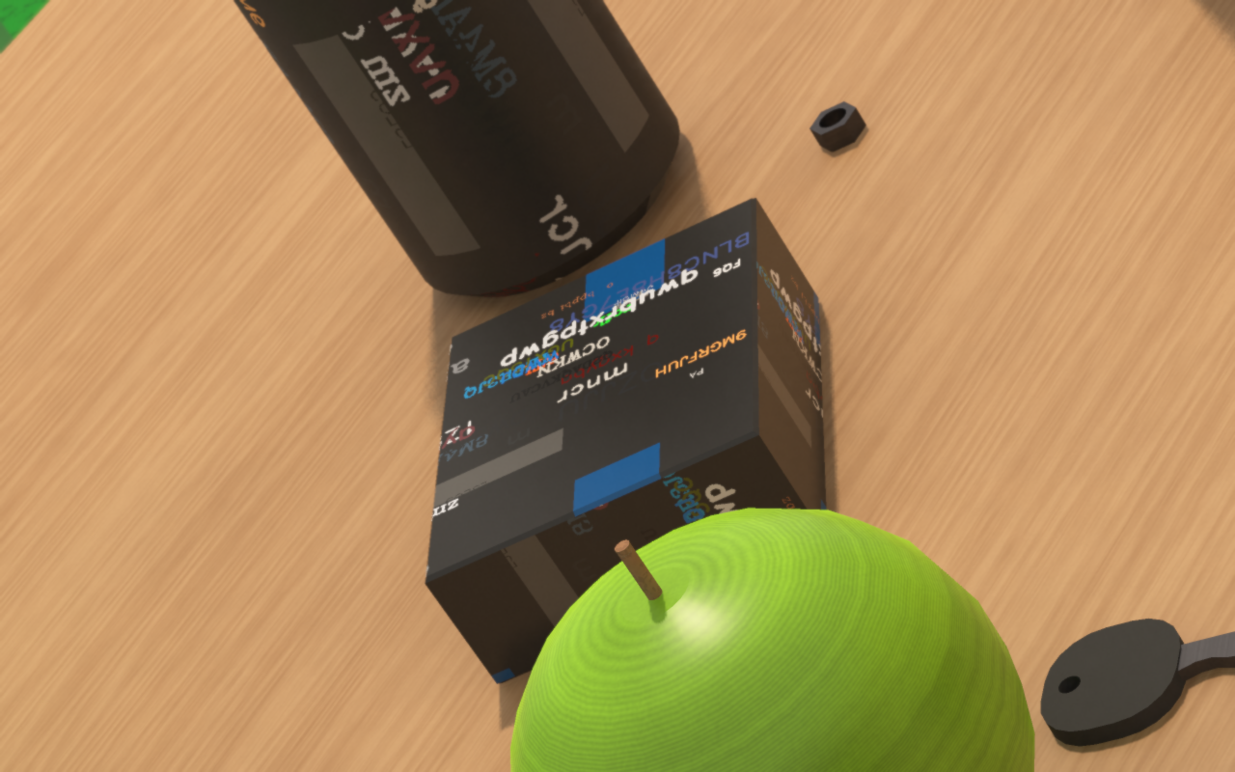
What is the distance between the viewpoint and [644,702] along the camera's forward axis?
22.90 inches

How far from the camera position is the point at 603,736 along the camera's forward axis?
58.4 centimetres

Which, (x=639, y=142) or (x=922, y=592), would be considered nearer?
(x=922, y=592)

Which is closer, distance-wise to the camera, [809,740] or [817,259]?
[809,740]

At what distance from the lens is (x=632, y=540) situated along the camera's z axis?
72.4 cm

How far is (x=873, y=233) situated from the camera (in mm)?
803

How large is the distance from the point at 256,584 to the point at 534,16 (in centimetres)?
13.2

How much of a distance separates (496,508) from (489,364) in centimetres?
5.2

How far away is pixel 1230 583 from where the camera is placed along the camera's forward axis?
0.65 m

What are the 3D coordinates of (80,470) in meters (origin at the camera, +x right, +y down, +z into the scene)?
(-0.122, 0.019, 0.905)

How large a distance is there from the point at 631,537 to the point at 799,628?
145 mm

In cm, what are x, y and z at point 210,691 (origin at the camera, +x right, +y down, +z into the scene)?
(-8.2, 6.1, 79.7)

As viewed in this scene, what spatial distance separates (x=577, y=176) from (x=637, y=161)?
0.02 metres

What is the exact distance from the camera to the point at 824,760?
0.57m

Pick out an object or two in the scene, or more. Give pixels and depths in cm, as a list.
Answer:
- nut [837,126]: 83.4 cm
- box [621,425]: 73.6 cm

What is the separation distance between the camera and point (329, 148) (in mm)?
972

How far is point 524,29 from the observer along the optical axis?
0.83m

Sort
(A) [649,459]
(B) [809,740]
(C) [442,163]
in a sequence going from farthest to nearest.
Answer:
(C) [442,163] > (A) [649,459] > (B) [809,740]
